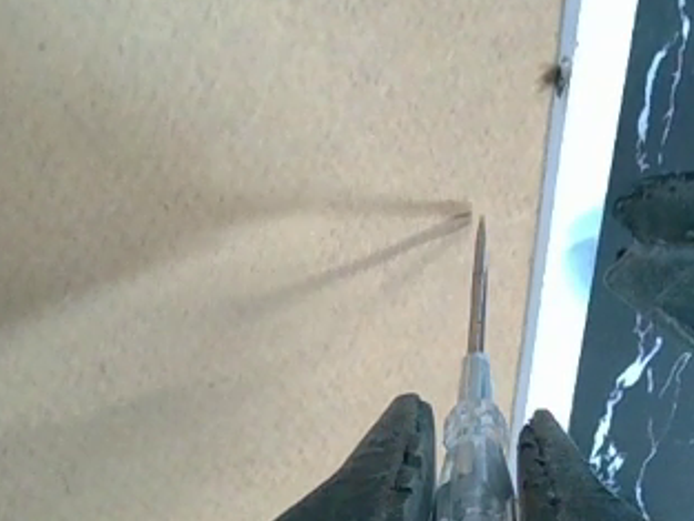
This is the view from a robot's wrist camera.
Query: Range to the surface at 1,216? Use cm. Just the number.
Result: 15.3
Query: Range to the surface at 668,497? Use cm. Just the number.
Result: 36.5
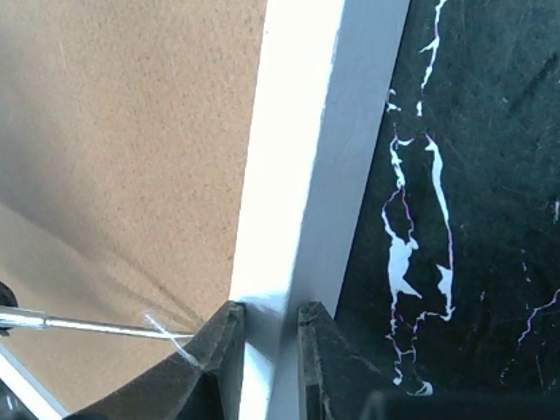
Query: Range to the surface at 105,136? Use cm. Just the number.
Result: 18.1
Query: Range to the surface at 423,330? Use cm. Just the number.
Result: 14.4
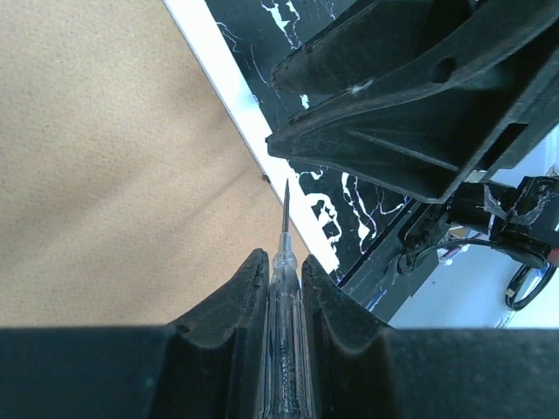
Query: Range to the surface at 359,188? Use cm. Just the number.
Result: 35.2
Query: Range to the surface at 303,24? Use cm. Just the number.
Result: 25.9
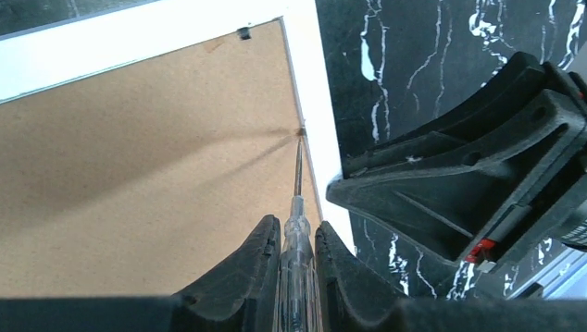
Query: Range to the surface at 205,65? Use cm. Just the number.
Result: 17.5
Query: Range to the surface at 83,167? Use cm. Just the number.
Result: 16.4
